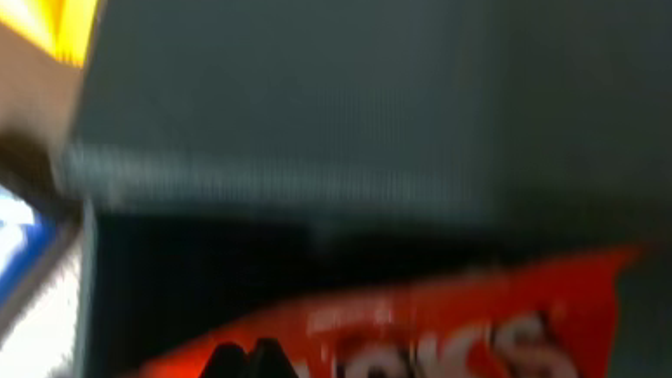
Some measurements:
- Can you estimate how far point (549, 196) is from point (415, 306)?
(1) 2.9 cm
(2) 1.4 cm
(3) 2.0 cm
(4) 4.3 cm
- 4
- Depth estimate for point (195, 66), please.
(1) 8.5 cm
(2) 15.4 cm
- 1
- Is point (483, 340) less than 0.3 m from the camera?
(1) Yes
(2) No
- 1
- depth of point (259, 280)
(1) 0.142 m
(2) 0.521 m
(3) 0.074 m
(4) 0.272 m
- 1
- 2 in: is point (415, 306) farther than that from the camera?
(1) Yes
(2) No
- 1
